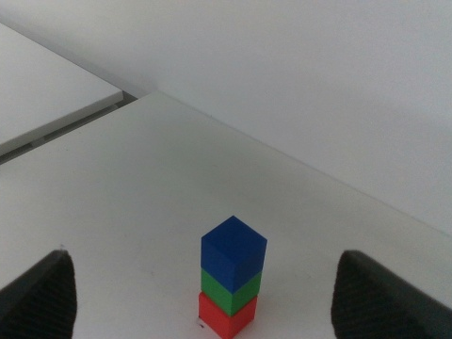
(1) Forward distance along the gripper's pointing direction, fingertips to the blue cube near (234, 251) (centimeters)?
Solution: 27.9 cm forward.
(2) What's the image-vertical offset of the green cube near (232, 302) from the gripper's line in the wrist camera (centimeters)?
Solution: 22.5 cm down.
(3) How far ahead along the tool axis is the green cube near (232, 302) from the TCP (centimeters)?
Solution: Roughly 29.1 cm.
(4) what sideways move puts the gripper in line with the green cube near (232, 302) (centimeters)?
Solution: From here, 5.0 cm to the right.
(5) Would a move to the left bring the gripper in line with the blue cube near (234, 251)?
Solution: No
